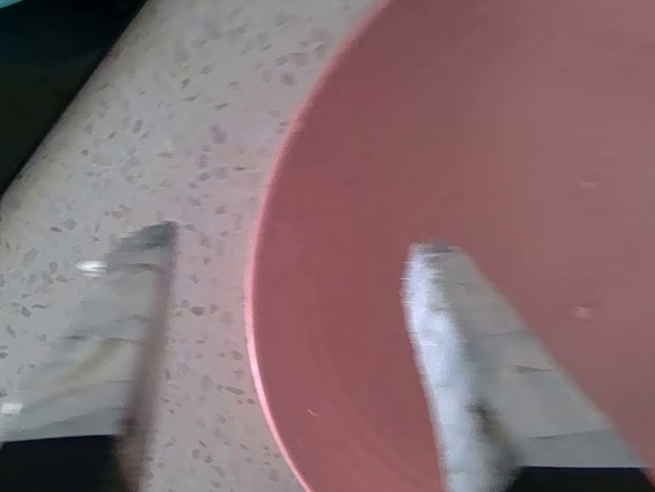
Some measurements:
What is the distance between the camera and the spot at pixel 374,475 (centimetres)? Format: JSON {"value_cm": 18.6}
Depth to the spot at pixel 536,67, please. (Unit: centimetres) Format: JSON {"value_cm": 18.4}
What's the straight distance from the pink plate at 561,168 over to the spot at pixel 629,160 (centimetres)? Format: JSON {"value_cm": 2.2}
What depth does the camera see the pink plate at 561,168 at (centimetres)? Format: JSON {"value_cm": 19.4}
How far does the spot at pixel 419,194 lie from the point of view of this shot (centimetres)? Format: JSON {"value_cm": 18.3}
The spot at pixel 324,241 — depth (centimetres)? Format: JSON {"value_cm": 17.3}
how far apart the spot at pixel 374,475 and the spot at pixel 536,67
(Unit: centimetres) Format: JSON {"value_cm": 13.2}
